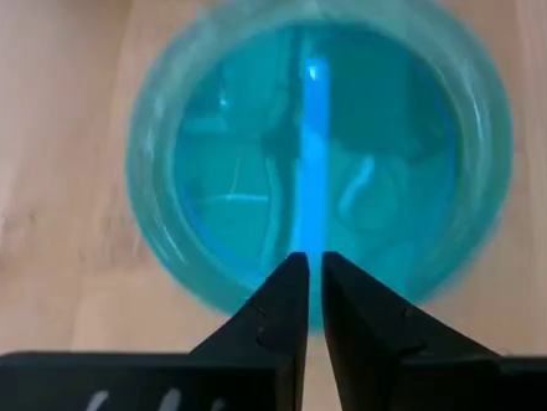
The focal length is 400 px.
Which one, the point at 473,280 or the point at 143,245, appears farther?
the point at 143,245

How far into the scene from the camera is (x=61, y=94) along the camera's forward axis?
202mm

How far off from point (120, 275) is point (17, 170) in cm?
7.8

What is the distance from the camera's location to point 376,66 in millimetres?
175

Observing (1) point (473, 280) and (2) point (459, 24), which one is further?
(2) point (459, 24)

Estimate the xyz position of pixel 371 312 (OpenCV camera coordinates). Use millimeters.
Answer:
(17, 19, 71)

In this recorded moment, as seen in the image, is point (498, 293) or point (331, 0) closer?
point (498, 293)

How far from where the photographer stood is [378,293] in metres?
0.078

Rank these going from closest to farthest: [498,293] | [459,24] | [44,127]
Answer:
[498,293], [459,24], [44,127]

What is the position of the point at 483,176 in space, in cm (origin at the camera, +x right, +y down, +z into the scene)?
(8.2, -1.1, 15.6)

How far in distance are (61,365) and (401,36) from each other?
18.1 cm

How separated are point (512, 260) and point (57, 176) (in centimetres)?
20.1

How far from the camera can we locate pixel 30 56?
8.33 inches

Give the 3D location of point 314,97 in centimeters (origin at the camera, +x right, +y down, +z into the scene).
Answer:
(1.8, -4.7, 17.6)

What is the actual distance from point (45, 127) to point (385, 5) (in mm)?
172

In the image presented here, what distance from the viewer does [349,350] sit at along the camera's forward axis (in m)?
0.082

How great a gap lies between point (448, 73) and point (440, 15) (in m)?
0.029

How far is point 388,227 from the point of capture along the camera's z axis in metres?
0.159

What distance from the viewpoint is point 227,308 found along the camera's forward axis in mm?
160

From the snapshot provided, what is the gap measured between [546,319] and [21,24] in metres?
0.284

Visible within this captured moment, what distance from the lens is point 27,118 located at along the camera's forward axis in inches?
7.98

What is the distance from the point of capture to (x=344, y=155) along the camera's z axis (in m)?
0.169

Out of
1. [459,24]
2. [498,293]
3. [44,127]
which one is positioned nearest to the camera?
[498,293]
